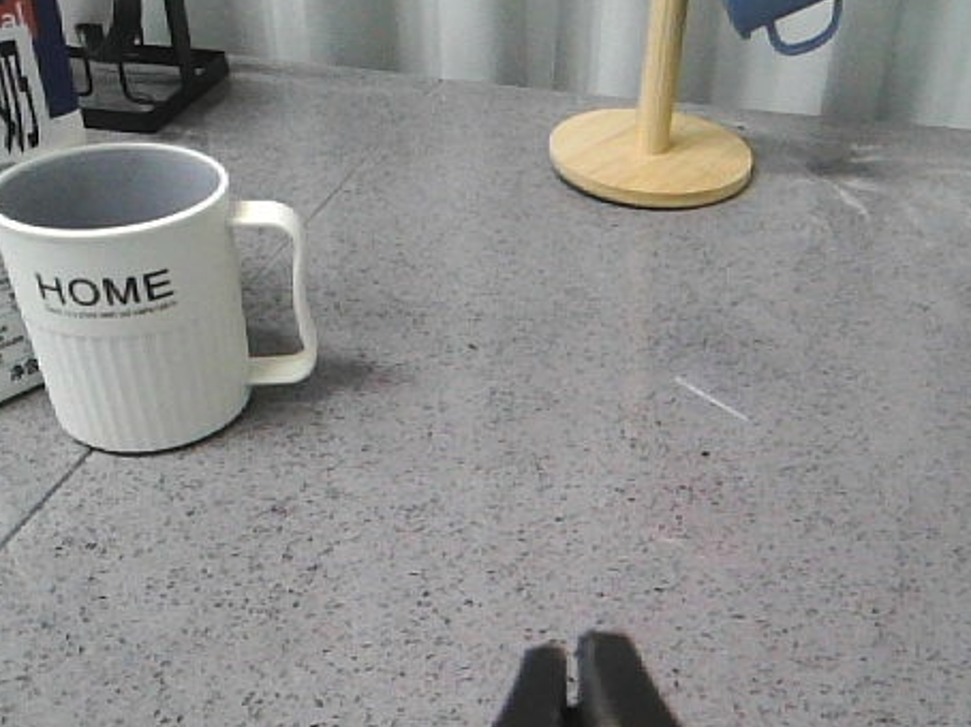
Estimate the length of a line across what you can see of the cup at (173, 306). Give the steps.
Physical size ~ 11.6 cm
Opposite edges: (116, 141), (216, 430)
Apparent size = sqrt((216 - 116)**2 + (430 - 141)**2) = 306 px
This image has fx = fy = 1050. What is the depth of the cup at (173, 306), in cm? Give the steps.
Distance = focal length * physical size / apparent size = 1050 * 11.6 / 306 = 39.8 cm
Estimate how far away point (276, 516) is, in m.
0.388
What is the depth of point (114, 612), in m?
0.348
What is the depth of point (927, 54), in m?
0.754
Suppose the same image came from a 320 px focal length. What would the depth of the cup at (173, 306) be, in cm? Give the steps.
Distance = focal length * physical size / apparent size = 320 * 11.6 / 306 = 12.1 cm
